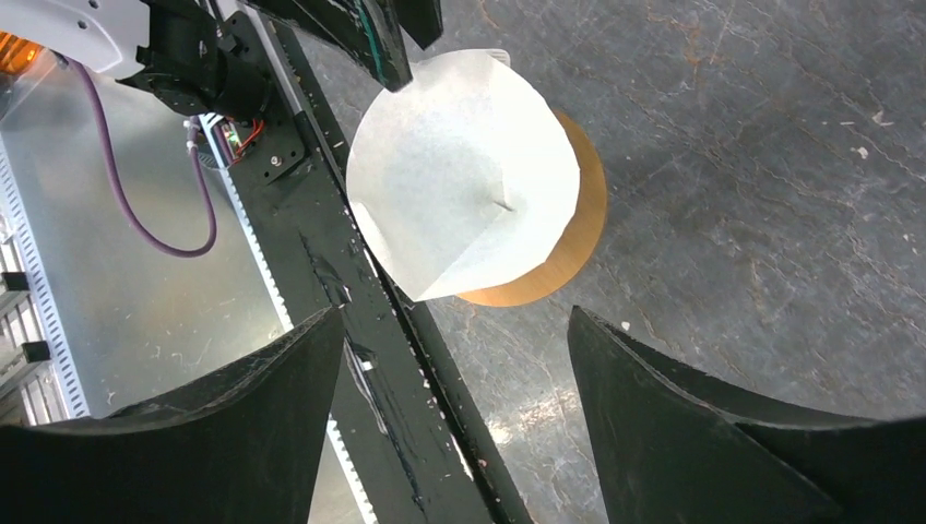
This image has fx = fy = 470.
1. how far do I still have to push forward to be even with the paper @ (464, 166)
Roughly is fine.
9 cm.
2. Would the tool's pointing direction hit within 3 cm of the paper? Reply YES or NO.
YES.
